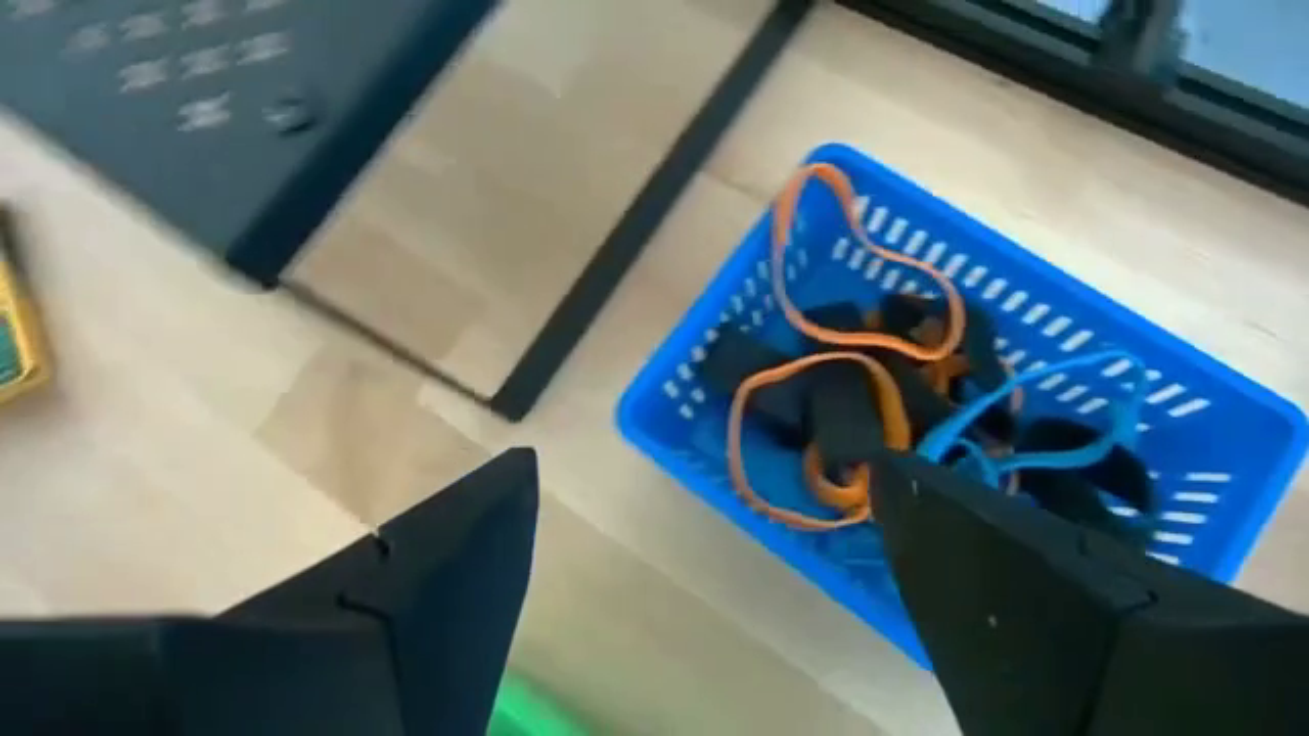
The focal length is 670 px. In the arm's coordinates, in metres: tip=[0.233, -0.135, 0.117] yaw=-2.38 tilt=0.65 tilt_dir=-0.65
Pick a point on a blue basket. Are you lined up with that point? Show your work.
Blue basket: at (982, 389)
Spot straight below the gripper: (725, 509)
Error right in the picture ≈ 0.078 m
Error up in the picture ≈ 0.035 m
Picture right, in the arm's axes = (cos(yaw), sin(yaw)) = (cos(-2.38), sin(-2.38)) = (-0.724, -0.690)
Picture up, in the arm's axes = (-sin(yaw), cos(yaw)) = (0.690, -0.724)
Move = error right × picture right + error up × picture up = 0.078 × (-0.724, -0.690) + 0.035 × (0.690, -0.724) = (-0.032, -0.079) m
Target = tip + move = (0.233, -0.135) + (-0.032, -0.079) = (0.201, -0.214) m
Distance to move = √((-0.032)² + (-0.079)²) = 0.085 m
Lined up (within 0.02 m)? 0.085 ≥ 0.02, so no
